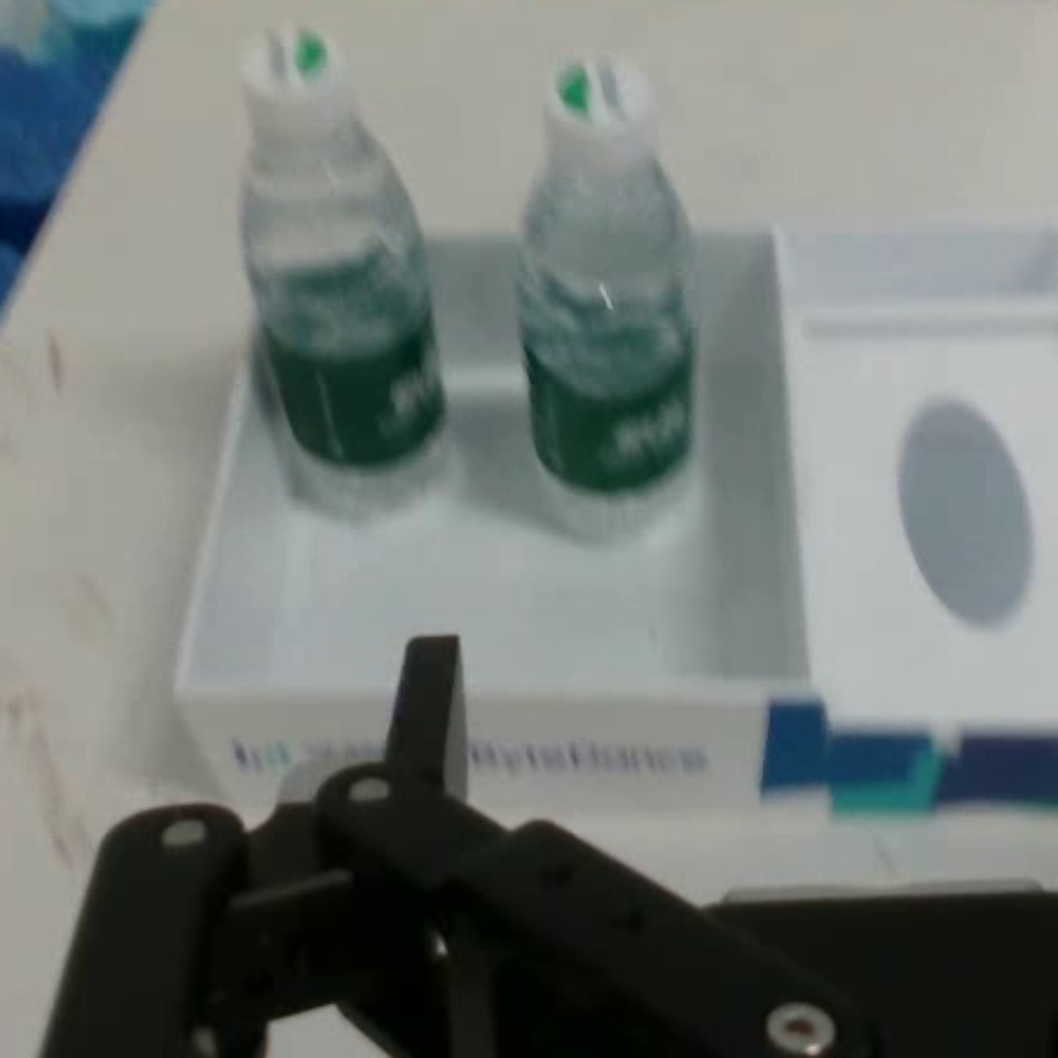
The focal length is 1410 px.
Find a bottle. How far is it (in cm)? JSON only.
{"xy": [335, 260], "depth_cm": 44.4}
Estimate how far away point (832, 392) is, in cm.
50.9
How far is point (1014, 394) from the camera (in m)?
0.499
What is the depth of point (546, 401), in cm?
47.7
